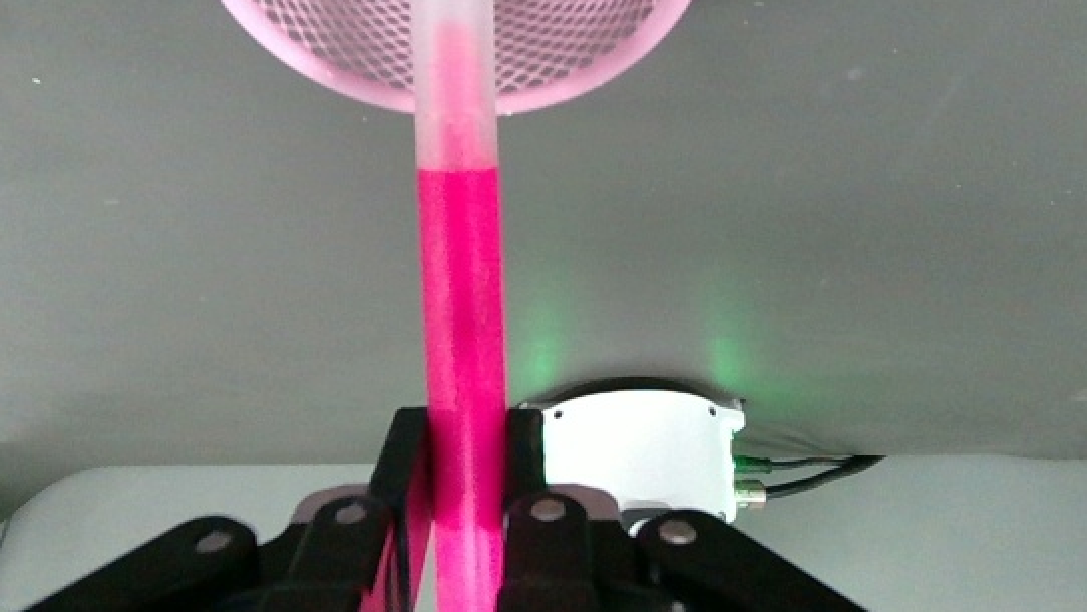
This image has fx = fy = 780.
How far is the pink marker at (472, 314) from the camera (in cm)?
14.6
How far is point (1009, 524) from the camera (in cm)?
79.3
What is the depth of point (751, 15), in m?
0.28
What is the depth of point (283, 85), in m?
0.31
